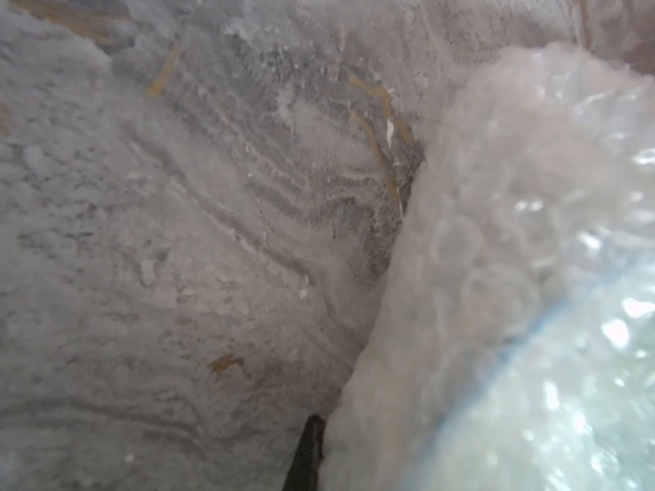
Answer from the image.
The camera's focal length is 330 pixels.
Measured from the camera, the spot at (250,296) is 92 mm away.
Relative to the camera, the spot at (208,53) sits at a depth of 81 mm.
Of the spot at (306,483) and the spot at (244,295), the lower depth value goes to the spot at (306,483).
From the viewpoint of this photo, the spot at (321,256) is 99 mm away.
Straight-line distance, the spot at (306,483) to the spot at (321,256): 52 mm.
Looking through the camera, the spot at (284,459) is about 102 mm away.
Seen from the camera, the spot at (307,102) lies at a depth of 92 mm.
